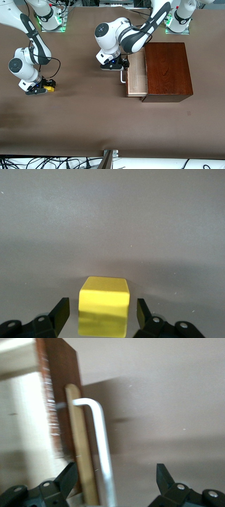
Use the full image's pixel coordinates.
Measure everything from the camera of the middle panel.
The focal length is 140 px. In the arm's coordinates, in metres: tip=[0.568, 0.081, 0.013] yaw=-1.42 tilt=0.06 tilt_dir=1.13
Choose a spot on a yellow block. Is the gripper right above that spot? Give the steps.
Yellow block: at (103, 310)
Going straight down, the gripper lands at: (104, 303)
Error right in the image ≈ 0.002 m
Error up in the image ≈ 0.005 m (as if seen from straight overhead; perspective puts the point's pixel below the landing spot)
Image right, in the arm's axes = (cos(yaw), sin(yaw)) = (cos(-1.42), sin(-1.42)) = (0.150, -0.989)
Image up, in the arm's axes = (-sin(yaw), cos(yaw)) = (0.989, 0.150)
Move = error right × image right + error up × image up = 0.002 × (0.150, -0.989) + 0.005 × (0.989, 0.150) = (0.005, -0.001) m
New position = tip + move = (0.568, 0.081) + (0.005, -0.001) = (0.573, 0.080) m
Length of the move = √(0.005² + (-0.001)²) = 0.005 m
Lined up (within 0.02 m)? 0.005 < 0.02, so yes
